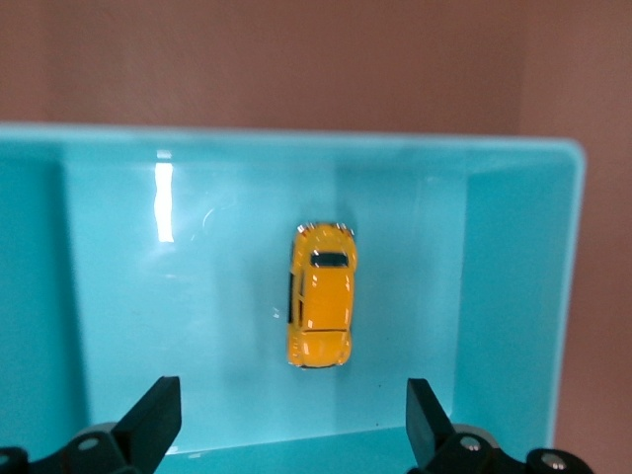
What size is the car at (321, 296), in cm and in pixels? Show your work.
Real size ≈ 9.4 cm
Edges: (317, 366), (326, 223)
Apparent size = √((326 − 317)² + (366 − 223)²) = 143 px
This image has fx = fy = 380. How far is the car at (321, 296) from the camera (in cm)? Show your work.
Distance from the camera = focal length × real size / apparent size = 380 × 9.4 / 143 = 25.0 cm
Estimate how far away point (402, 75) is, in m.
0.260
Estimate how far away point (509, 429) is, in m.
0.253
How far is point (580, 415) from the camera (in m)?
0.329
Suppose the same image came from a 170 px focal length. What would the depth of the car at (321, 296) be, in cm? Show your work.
Distance from the camera = focal length × real size / apparent size = 170 × 9.4 / 143 = 11.2 cm
